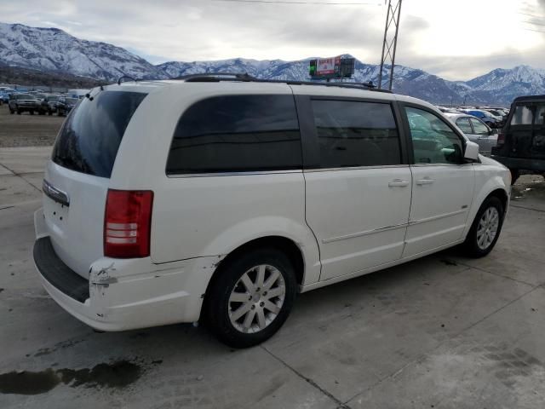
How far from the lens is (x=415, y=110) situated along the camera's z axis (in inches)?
161

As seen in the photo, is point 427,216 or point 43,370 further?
point 427,216

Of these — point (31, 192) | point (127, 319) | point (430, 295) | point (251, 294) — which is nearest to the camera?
point (127, 319)

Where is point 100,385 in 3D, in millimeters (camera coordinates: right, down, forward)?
(-1041, 1092, 2650)

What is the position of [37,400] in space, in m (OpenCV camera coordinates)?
(-1.35, 1.12, 2.51)

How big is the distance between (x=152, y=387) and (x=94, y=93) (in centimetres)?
201

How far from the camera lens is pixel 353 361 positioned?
296 centimetres

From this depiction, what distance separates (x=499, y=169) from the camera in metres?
4.97

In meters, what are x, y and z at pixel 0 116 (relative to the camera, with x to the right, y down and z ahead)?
(-19.39, -6.28, 31.30)

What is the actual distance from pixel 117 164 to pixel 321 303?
2.15 m

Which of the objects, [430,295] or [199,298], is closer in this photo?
[199,298]

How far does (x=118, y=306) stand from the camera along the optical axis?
247cm

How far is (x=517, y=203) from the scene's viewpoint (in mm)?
8438

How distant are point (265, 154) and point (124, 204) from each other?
986mm

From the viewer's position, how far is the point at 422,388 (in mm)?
2713

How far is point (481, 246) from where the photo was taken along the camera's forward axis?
5020 millimetres

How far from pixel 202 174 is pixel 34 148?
13.4 meters

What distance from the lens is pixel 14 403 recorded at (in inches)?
97.9

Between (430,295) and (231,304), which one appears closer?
(231,304)

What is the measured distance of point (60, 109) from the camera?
34062 mm

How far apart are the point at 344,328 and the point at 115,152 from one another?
2110 millimetres

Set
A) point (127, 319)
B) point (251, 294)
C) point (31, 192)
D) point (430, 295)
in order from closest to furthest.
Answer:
point (127, 319) → point (251, 294) → point (430, 295) → point (31, 192)

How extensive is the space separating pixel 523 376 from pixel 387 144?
1968 millimetres
